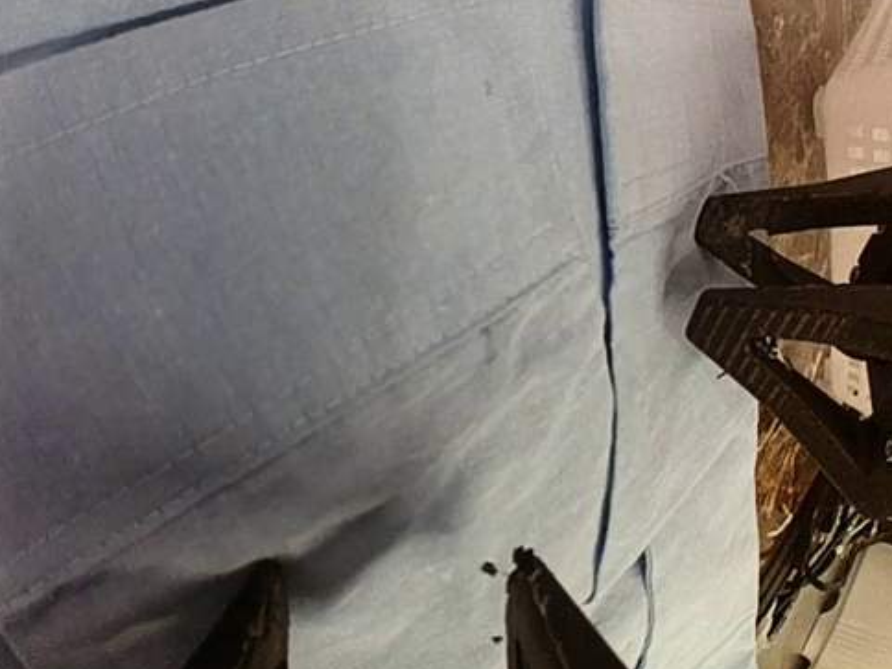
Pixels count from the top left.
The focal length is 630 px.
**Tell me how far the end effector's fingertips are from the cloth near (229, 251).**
6.0 cm

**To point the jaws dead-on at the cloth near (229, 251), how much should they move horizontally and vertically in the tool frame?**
2.3 cm to the left, 5.4 cm up

